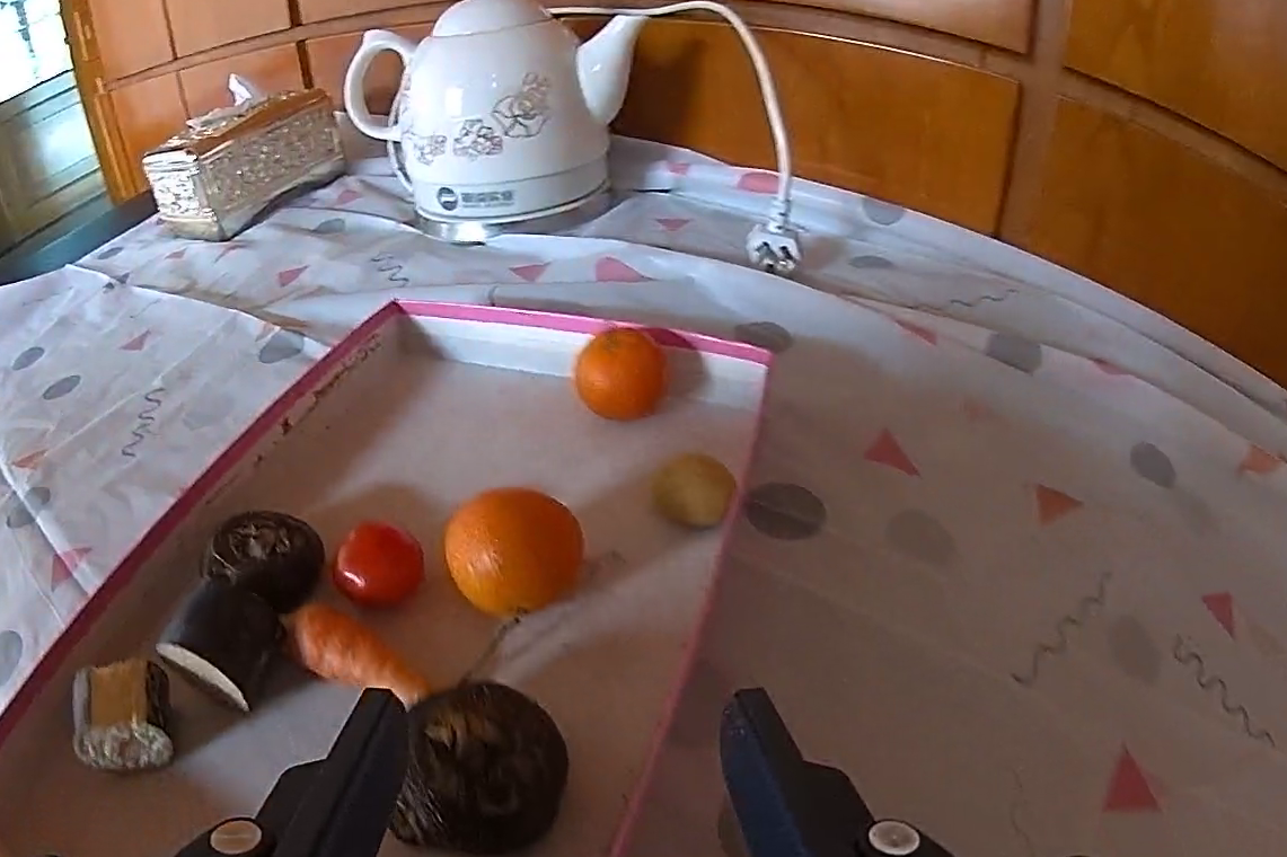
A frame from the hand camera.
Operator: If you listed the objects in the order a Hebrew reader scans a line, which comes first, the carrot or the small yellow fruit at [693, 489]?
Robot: the small yellow fruit
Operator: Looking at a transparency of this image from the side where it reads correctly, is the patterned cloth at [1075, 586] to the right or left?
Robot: right
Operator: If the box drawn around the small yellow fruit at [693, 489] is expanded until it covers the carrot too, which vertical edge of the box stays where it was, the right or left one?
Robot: right
